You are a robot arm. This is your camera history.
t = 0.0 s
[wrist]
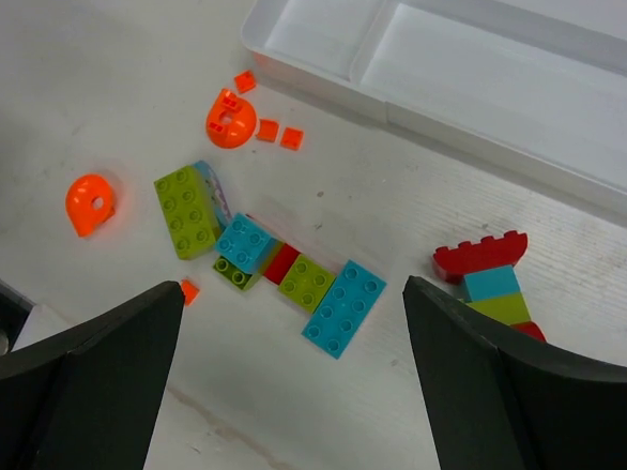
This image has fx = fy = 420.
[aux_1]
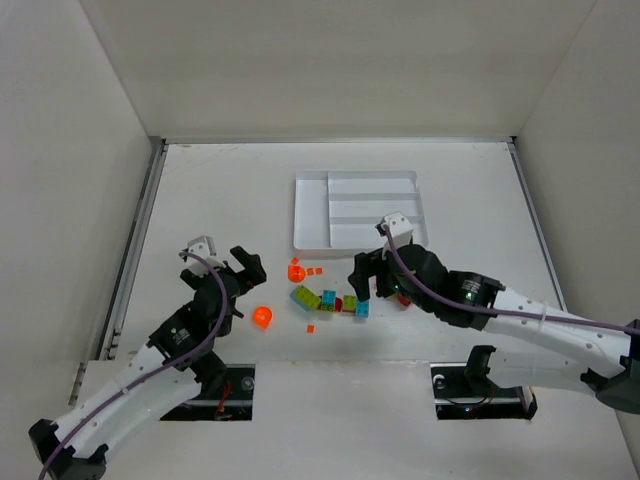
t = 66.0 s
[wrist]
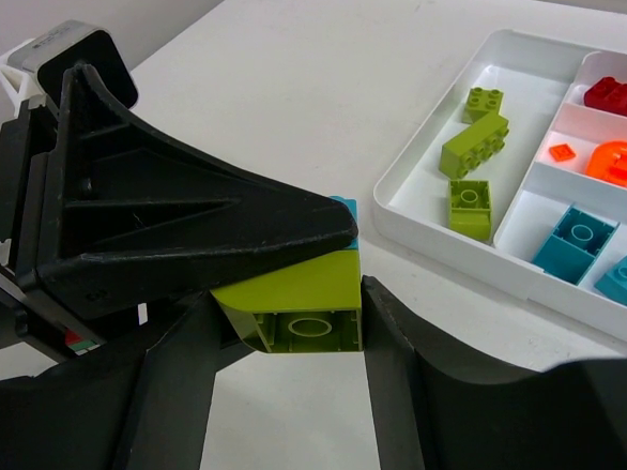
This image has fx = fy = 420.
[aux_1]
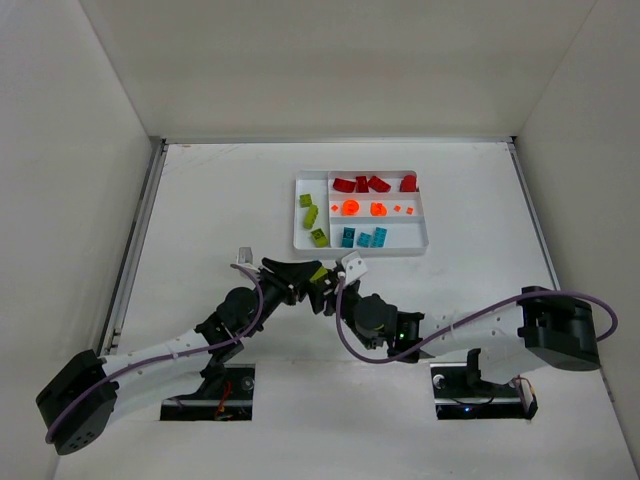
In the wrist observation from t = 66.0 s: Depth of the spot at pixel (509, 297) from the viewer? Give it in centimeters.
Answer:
Roughly 31.3cm
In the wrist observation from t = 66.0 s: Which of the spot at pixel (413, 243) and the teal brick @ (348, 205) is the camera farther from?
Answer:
The spot at pixel (413, 243)
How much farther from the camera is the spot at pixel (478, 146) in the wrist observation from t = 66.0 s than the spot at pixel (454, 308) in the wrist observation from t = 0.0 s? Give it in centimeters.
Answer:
25.4cm
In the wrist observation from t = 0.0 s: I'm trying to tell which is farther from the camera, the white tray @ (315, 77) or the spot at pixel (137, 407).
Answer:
The white tray @ (315, 77)
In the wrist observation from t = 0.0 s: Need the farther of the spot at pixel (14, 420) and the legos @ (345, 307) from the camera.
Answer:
The legos @ (345, 307)
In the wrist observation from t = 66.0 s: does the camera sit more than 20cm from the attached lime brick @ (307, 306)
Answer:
No
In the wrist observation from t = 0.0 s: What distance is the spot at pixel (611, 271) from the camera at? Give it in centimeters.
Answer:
Roughly 30.0cm
